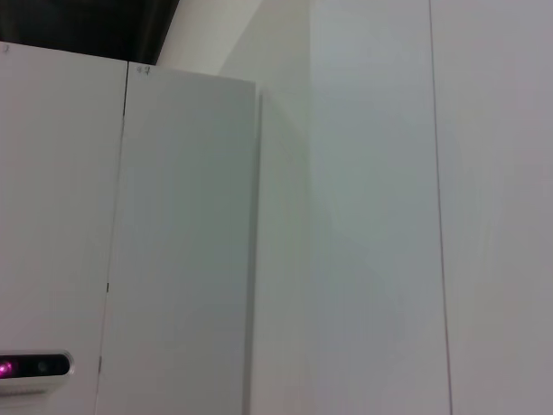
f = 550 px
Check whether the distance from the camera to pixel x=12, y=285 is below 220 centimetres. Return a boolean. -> True
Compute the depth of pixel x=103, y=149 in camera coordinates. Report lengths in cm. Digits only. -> 145.9
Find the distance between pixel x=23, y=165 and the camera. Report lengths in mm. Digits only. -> 1401
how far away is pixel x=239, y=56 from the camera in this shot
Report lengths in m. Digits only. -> 1.755
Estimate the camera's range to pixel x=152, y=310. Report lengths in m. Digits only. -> 1.432
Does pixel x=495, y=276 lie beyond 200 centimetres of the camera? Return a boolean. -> False
